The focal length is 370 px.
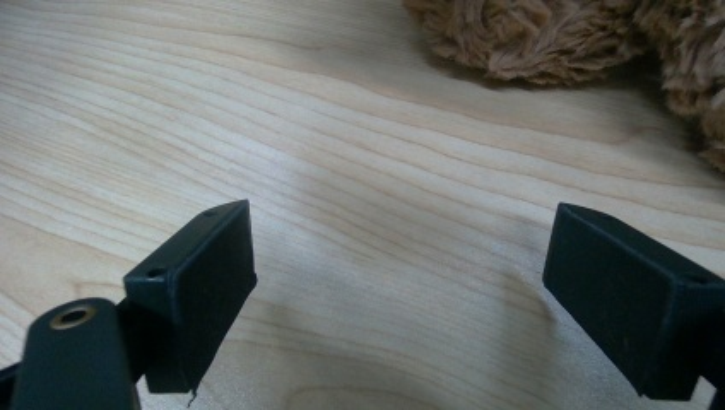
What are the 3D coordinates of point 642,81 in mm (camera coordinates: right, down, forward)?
(112, -50, 148)

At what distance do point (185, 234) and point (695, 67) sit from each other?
0.137 meters

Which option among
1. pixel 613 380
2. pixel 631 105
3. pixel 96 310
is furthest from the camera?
pixel 631 105

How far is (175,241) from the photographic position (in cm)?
7.0

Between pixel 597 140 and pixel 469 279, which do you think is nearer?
pixel 469 279

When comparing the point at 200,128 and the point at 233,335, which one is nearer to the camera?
the point at 233,335

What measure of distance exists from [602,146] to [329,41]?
12.2 cm

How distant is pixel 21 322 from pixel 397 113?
141mm

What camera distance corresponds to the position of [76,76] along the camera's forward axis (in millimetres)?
170

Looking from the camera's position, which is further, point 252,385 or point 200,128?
point 200,128

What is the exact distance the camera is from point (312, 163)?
5.34 inches

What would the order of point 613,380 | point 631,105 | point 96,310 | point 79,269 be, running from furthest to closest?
point 631,105, point 79,269, point 613,380, point 96,310

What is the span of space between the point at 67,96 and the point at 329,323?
0.512 ft

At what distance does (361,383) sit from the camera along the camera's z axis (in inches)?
3.85

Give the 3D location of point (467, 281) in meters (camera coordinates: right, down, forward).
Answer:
(0.031, 0.023, 0.110)

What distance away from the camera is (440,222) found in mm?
120

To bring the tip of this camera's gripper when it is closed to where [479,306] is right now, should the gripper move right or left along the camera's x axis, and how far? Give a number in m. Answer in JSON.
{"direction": "right", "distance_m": 0.025}

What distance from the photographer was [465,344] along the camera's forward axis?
10.1cm

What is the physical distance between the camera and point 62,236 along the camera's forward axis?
0.412 ft

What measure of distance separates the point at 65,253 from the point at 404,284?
111 millimetres

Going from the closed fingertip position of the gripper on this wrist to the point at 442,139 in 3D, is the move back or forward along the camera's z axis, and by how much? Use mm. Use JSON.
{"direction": "forward", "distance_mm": 26}

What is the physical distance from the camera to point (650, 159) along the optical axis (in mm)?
128

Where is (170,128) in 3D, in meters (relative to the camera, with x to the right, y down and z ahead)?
(-0.077, -0.030, 0.149)

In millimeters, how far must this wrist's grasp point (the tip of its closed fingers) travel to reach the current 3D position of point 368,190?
21

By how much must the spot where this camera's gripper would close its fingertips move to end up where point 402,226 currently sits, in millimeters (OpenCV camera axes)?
(4, 0, 8)

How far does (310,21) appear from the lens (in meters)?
0.181

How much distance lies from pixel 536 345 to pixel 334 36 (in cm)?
15.1
